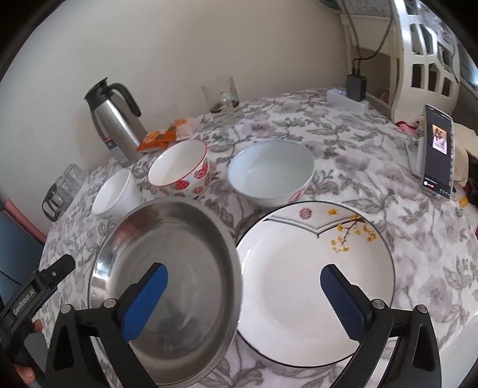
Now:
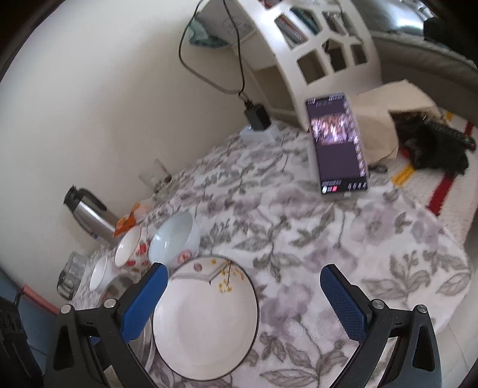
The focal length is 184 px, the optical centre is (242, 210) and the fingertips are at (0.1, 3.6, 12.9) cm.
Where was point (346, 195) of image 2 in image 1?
[437, 196]
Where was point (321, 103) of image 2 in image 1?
[436, 113]
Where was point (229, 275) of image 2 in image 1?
[348, 232]
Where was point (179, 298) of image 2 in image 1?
[271, 245]
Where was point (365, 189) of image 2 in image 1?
[448, 198]
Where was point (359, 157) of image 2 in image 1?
[451, 170]
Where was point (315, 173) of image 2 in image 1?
[422, 166]
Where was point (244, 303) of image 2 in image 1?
[363, 267]
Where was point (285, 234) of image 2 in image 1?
[395, 207]
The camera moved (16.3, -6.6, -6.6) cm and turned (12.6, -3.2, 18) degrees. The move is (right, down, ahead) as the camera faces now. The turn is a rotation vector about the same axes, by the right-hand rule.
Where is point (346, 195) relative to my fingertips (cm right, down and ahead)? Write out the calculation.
In image 1: (437, 196)
Lens distortion: too large to triangulate
Estimated depth ≈ 22.9 cm
Right of the camera ≈ 14.6 cm
Down from the camera ≈ -2.1 cm
From the fingertips = (right, down, depth) - fingertips = (14.6, -2.1, 22.9) - (0.1, 3.6, 12.9) = (14.5, -5.7, 10.0) cm
Between the fingers? no
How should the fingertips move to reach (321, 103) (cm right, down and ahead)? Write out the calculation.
In image 1: (436, 113)
Lens distortion: too large to triangulate
Estimated depth ≈ 23.4 cm
Right of the camera ≈ 12.4 cm
Down from the camera ≈ -16.9 cm
From the fingertips = (right, down, depth) - fingertips = (12.4, -16.9, 23.4) - (0.1, 3.6, 12.9) = (12.3, -20.5, 10.5) cm
Between the fingers? no
